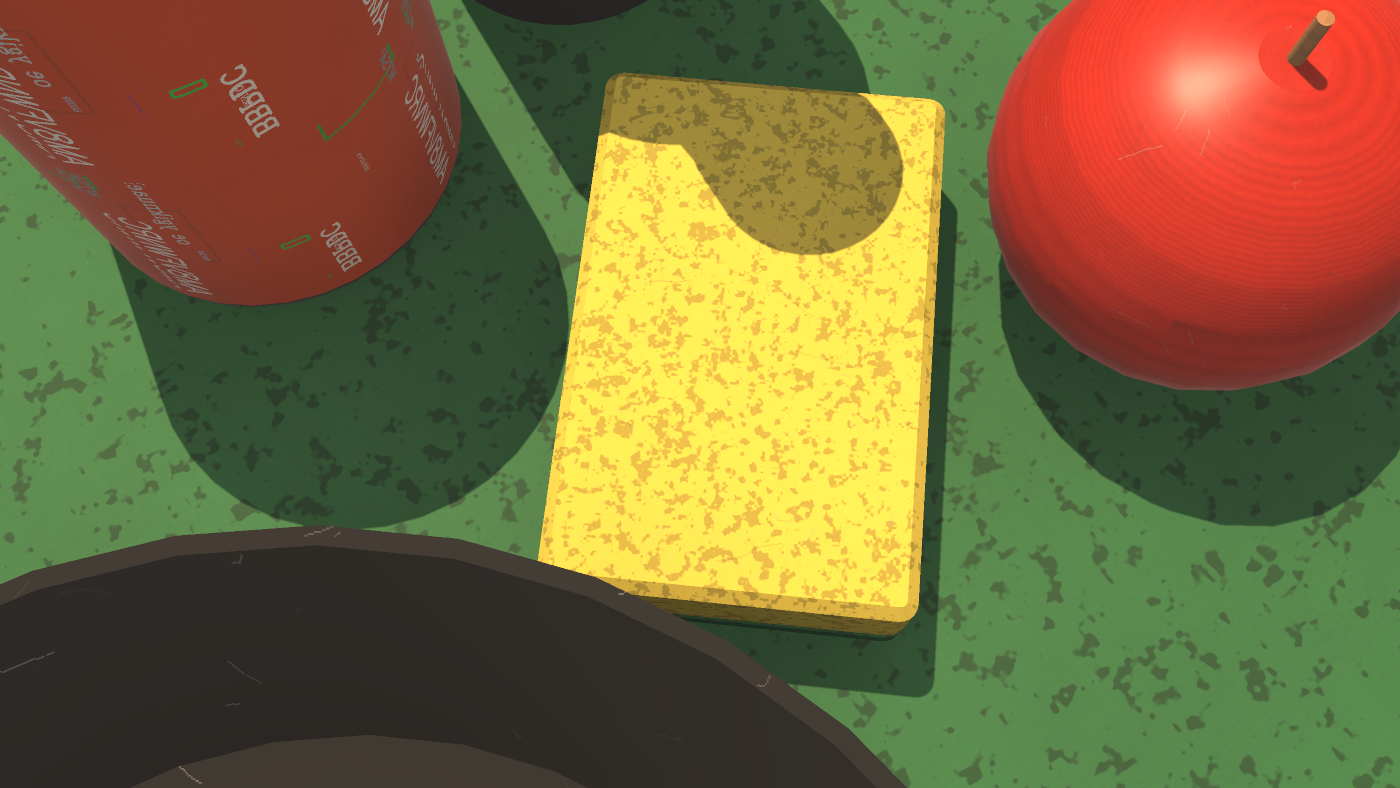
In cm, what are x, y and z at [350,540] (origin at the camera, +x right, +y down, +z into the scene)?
(-5.1, 2.1, 19.9)

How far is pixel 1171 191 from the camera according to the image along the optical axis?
197 mm

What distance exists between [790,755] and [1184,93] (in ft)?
0.365

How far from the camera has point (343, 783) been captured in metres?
0.228

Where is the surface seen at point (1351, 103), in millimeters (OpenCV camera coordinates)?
(93, -42, 194)

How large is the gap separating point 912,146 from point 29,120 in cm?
14.1

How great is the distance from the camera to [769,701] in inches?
7.54

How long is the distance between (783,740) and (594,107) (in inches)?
5.35

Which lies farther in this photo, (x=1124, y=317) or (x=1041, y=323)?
(x=1041, y=323)

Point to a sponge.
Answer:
(753, 355)

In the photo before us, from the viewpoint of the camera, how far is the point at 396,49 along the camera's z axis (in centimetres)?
21.8

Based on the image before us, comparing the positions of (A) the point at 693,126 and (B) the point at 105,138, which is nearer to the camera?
(B) the point at 105,138

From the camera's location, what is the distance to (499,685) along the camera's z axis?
0.707 feet

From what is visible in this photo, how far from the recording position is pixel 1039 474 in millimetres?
247

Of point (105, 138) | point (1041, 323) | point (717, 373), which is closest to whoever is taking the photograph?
point (105, 138)

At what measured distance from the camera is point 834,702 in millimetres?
235

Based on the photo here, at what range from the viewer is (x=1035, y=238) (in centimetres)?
21.7

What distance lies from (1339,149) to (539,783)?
158mm
